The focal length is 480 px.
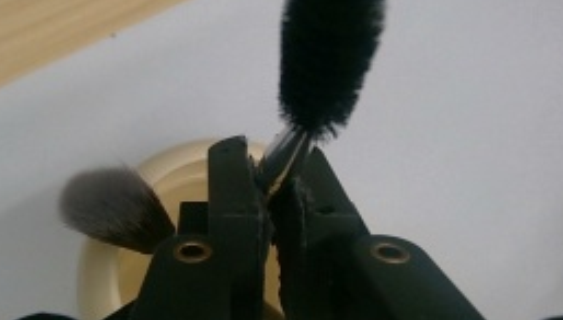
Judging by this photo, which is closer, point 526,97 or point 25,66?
point 25,66

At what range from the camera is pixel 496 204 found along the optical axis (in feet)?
1.038

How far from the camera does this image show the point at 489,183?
0.322 meters

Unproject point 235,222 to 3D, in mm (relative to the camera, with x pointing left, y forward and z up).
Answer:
(8, 83, -11)

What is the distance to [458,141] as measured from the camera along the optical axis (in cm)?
32.9

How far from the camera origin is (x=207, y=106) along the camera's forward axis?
28.8 cm

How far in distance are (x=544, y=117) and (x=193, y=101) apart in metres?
0.248

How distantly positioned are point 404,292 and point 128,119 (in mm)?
233

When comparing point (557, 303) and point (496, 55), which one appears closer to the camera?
point (557, 303)

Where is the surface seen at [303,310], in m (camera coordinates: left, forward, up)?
(-0.003, 0.083, -0.026)

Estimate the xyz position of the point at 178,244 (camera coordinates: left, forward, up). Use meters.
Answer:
(0.017, 0.074, -0.013)

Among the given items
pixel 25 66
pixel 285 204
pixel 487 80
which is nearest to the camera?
pixel 285 204

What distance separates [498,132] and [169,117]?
0.726 feet

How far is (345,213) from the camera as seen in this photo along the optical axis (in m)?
0.087

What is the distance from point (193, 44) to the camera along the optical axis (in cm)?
30.3

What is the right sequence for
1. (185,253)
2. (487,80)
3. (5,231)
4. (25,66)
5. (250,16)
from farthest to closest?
(487,80) > (250,16) > (25,66) > (5,231) > (185,253)

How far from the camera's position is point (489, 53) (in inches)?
14.63

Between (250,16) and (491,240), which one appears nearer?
(491,240)

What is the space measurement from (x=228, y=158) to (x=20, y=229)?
0.570 ft

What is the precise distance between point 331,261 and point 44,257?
196mm

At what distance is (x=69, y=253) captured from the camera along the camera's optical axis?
0.231 m

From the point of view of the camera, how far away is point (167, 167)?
0.164 meters
